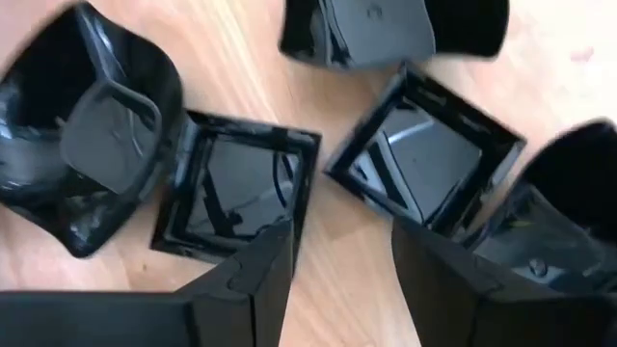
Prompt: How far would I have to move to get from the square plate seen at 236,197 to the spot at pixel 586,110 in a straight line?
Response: About 169 mm.

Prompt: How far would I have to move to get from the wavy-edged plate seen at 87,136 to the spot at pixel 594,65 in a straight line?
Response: About 231 mm.

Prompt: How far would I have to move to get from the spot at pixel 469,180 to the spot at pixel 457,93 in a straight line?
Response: About 43 mm.

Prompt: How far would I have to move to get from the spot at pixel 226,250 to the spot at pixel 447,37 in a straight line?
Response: About 140 mm.

